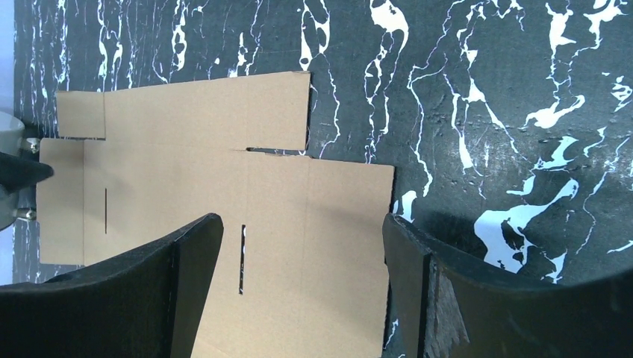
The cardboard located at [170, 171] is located 22 centimeters from the end effector's fingertips.
